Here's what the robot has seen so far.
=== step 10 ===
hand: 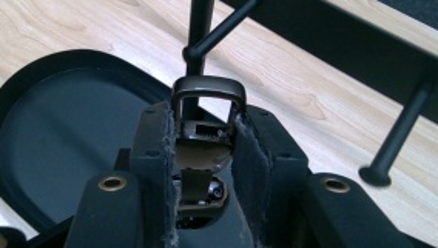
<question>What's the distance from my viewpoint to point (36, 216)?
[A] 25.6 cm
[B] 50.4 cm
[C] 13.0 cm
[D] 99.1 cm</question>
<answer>A</answer>
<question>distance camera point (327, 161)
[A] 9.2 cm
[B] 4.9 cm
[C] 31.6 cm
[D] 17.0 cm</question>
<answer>C</answer>
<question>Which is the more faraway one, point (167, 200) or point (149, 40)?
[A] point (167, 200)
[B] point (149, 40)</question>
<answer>B</answer>
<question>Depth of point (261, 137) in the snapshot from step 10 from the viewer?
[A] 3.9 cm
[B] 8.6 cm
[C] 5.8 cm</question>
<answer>B</answer>
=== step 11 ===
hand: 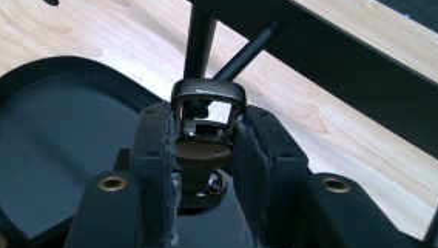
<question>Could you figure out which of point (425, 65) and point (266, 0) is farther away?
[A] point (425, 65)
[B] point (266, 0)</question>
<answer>A</answer>
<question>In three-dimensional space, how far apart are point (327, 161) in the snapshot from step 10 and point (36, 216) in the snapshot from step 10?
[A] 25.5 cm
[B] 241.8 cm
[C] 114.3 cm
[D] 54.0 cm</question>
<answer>A</answer>
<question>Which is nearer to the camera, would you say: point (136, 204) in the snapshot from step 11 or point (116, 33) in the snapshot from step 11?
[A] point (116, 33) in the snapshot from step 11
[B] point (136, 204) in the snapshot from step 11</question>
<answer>B</answer>
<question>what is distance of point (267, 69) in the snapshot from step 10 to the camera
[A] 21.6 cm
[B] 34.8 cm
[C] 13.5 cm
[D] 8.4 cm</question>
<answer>B</answer>
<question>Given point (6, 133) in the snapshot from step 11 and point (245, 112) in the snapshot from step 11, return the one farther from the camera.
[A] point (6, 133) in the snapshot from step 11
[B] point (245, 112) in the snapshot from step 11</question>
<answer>A</answer>
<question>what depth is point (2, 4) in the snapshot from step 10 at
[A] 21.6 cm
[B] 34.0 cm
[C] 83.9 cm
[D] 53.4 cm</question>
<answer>B</answer>
